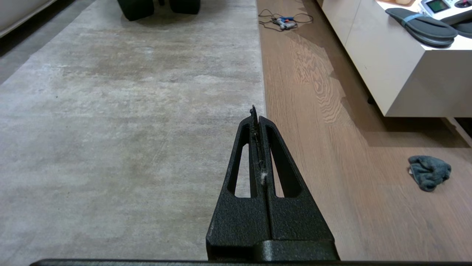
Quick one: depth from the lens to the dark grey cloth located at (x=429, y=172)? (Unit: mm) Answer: Relative to the camera, the dark grey cloth located at (x=429, y=172) sits at a depth of 870mm.
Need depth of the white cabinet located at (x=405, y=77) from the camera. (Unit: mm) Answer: The camera is separated from the white cabinet located at (x=405, y=77) by 847mm.
